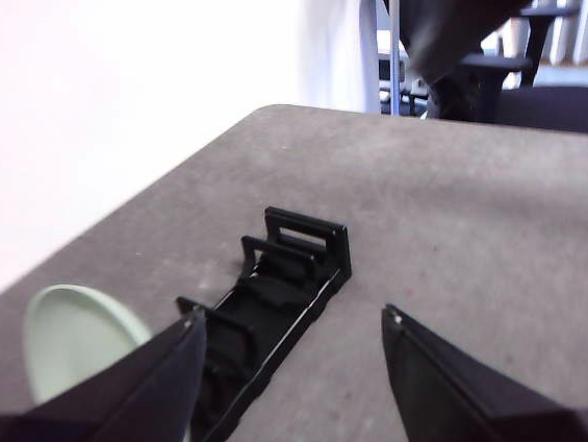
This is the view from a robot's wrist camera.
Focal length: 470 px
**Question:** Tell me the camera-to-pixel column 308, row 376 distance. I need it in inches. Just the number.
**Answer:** 19.1

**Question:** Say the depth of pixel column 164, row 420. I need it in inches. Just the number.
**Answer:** 3.9

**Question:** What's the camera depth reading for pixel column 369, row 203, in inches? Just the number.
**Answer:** 28.3

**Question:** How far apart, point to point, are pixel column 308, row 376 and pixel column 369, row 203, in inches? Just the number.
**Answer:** 12.4

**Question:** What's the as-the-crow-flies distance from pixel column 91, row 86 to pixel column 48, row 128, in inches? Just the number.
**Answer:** 3.7

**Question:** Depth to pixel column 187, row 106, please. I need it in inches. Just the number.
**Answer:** 35.2

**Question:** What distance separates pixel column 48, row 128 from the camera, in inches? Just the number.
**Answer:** 26.7

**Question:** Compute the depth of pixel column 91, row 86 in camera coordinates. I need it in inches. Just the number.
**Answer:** 28.2

